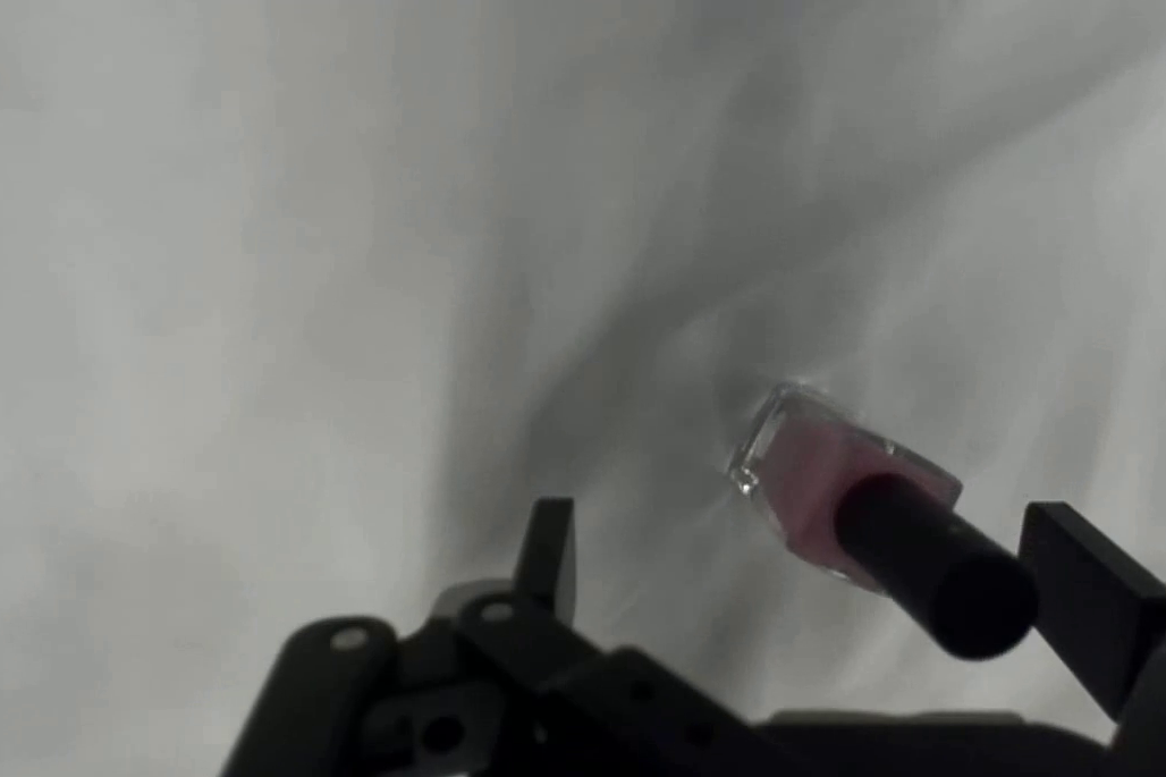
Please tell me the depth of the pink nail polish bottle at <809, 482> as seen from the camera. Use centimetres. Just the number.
15.7
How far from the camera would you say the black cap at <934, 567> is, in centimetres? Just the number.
12.4
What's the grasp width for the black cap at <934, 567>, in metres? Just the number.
0.017
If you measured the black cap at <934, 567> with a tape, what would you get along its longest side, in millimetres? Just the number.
38
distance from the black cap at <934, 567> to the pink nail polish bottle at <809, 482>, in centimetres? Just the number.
3.7
